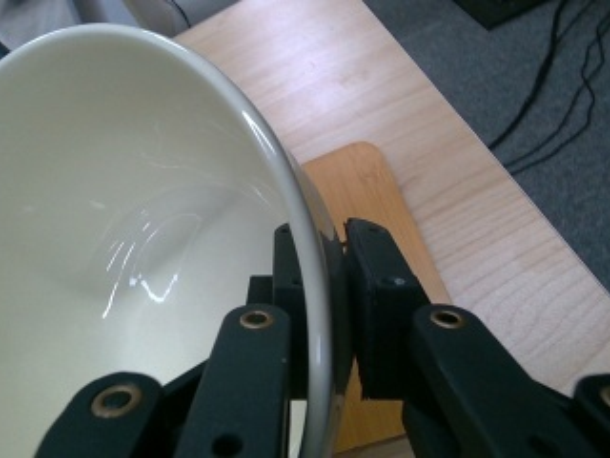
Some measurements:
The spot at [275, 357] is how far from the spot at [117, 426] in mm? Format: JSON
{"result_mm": 23}
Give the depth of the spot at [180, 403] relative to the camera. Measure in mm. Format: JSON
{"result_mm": 65}
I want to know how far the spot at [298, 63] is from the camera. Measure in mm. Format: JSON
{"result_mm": 282}
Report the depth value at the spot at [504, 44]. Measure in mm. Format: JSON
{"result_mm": 1098}
